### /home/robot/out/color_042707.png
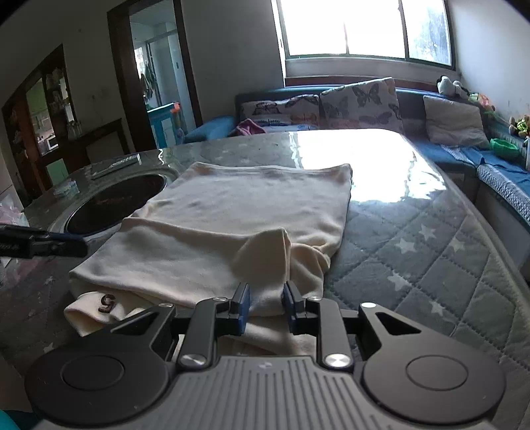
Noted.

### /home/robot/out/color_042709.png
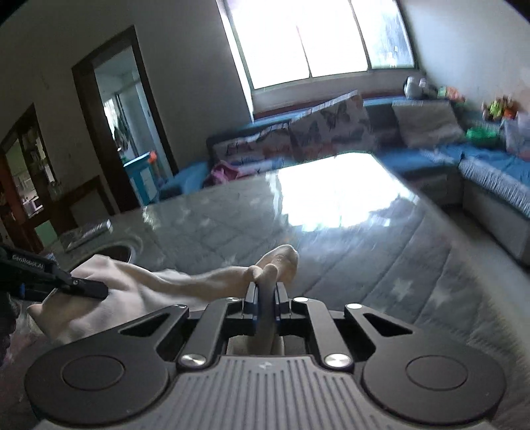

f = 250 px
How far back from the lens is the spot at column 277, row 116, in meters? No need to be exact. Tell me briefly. Close to 2.0 m.
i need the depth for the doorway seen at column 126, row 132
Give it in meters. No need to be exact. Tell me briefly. 3.4 m from the camera.
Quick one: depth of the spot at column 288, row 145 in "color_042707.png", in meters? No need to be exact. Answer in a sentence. The spot at column 288, row 145 in "color_042707.png" sits about 0.5 m away.
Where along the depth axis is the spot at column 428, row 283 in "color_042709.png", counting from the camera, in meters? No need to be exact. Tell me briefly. Close to 0.2 m.
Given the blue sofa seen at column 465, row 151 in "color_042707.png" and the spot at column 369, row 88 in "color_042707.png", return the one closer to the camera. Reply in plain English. Looks like the blue sofa seen at column 465, row 151 in "color_042707.png".
